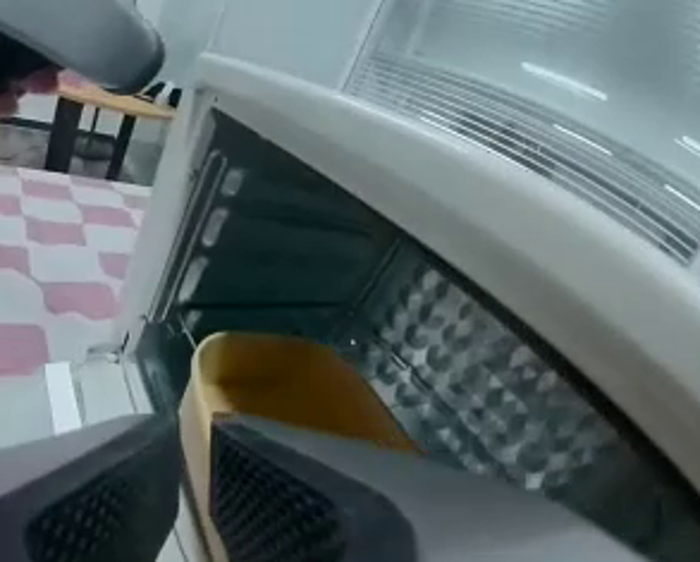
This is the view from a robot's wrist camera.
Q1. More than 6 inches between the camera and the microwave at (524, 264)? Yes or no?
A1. no

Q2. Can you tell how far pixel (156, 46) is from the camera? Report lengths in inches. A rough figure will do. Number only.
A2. 3

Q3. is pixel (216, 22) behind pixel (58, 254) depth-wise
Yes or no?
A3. yes

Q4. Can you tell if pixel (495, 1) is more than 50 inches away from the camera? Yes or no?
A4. no

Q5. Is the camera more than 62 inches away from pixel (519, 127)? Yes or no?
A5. no

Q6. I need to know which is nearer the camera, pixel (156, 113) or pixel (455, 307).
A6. pixel (455, 307)

